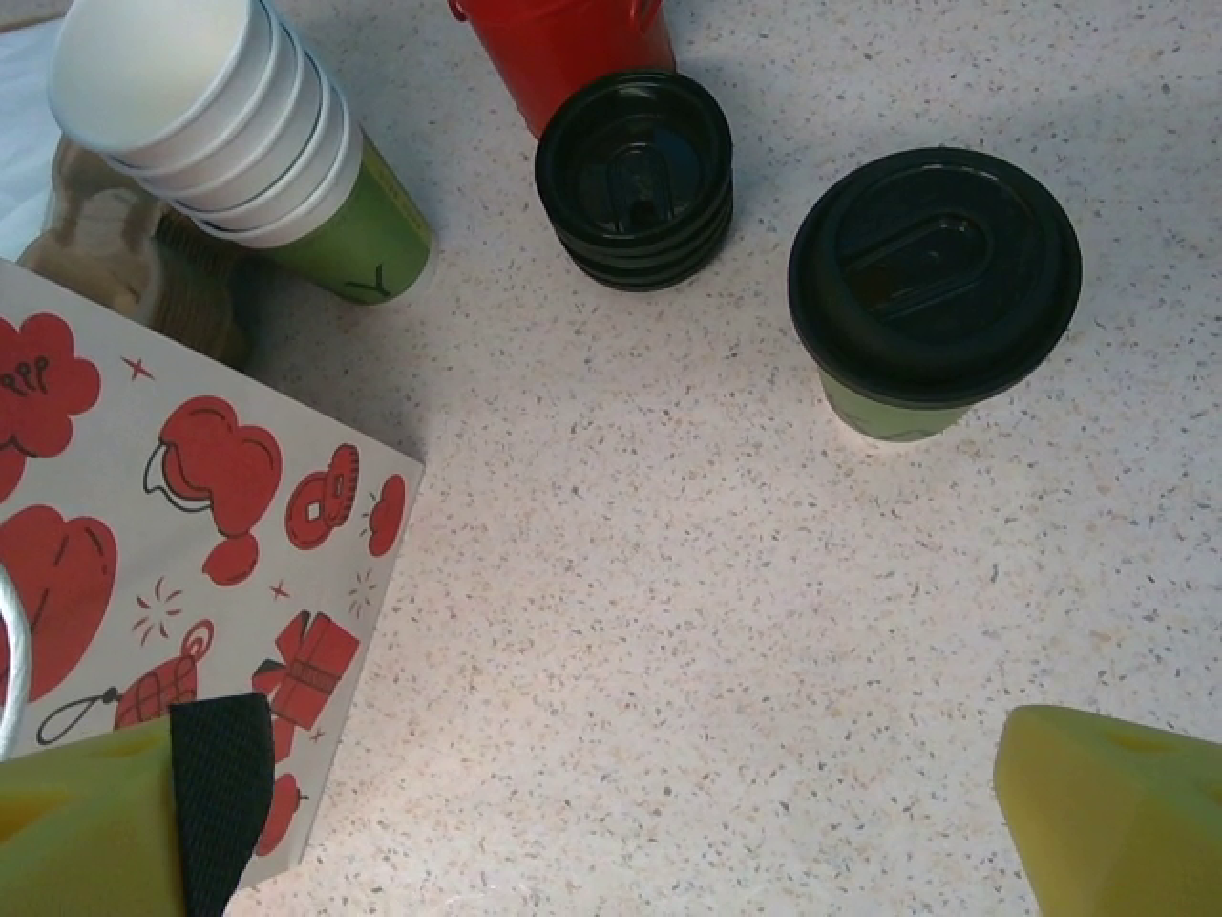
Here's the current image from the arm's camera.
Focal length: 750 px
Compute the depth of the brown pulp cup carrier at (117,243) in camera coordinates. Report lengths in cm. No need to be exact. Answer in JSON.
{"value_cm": 37}

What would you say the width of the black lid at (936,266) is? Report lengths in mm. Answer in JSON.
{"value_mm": 87}

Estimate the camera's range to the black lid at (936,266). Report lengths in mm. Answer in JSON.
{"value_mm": 231}

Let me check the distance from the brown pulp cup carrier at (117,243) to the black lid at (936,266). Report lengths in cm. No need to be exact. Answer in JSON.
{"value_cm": 38}

